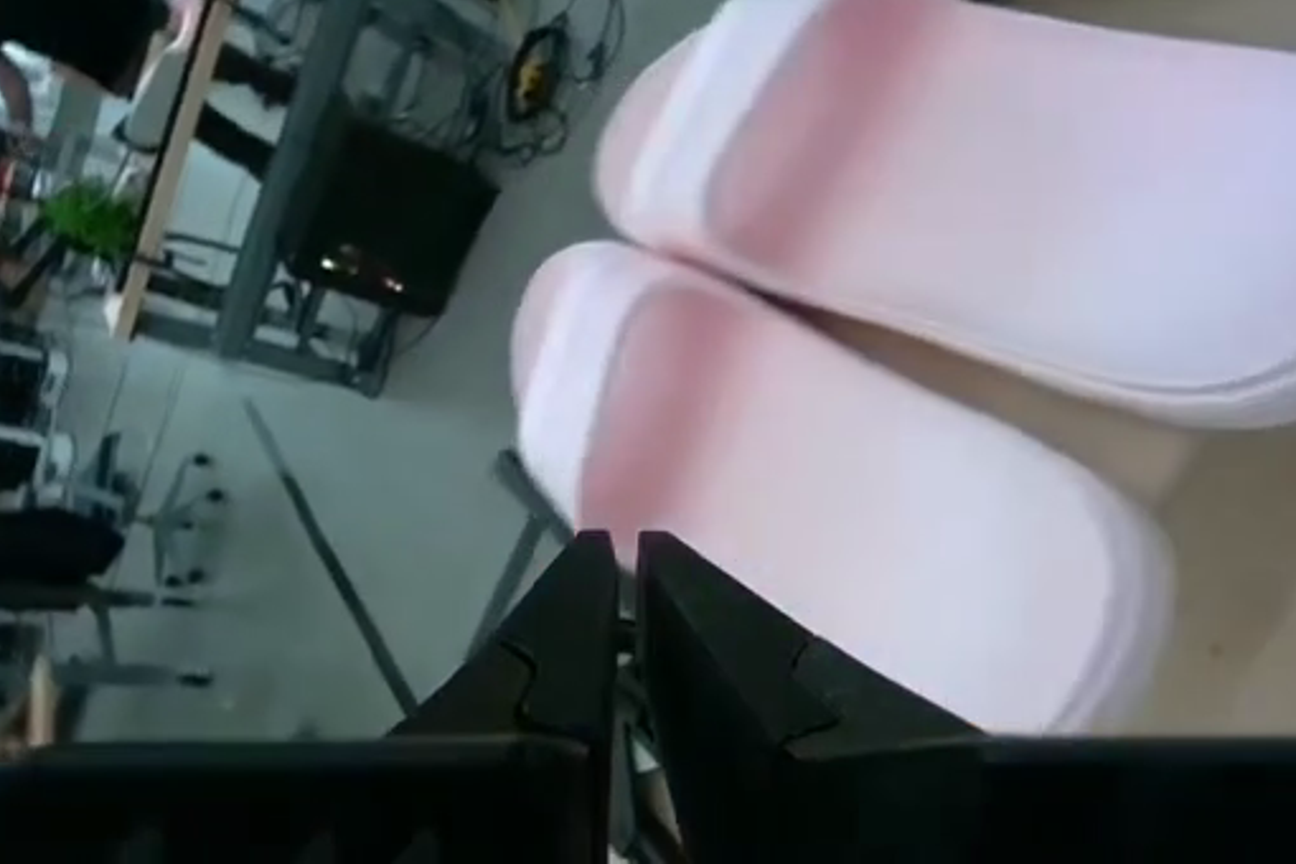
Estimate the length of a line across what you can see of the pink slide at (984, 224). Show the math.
True span ≈ 8.9 cm
Endpoints: (955, 349), (1033, 15)
Apparent span = √((1033 − 955)² + (349 − 15)²) = 343 px
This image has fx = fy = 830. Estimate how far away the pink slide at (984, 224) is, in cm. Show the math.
Depth = focal length × true span / apparent span = 830 × 8.9 / 343 = 21.5 cm
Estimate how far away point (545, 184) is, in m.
2.24
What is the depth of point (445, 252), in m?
2.48
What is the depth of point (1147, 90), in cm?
18.3
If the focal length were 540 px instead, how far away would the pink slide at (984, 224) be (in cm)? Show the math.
Depth = focal length × true span / apparent span = 540 × 8.9 / 343 = 14.0 cm
